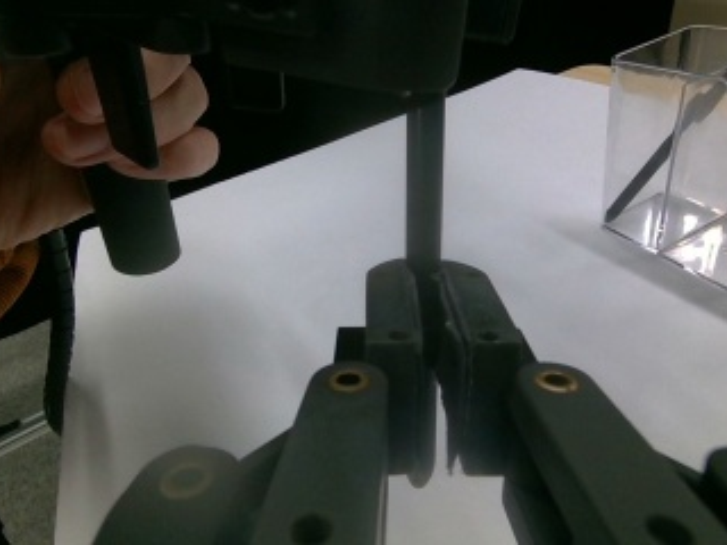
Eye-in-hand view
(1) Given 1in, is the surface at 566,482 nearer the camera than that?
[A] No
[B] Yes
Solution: [A]
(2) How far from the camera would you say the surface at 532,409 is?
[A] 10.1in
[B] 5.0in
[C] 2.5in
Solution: [C]
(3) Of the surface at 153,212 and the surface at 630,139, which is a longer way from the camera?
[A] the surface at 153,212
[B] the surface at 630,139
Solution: [B]
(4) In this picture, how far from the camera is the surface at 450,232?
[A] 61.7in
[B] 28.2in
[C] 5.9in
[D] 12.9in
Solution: [D]
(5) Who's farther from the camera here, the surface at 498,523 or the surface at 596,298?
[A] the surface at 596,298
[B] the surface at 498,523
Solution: [A]
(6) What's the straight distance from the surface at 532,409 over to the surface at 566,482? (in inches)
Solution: 0.5in
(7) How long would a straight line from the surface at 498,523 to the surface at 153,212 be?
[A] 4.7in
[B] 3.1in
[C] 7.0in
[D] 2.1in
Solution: [C]
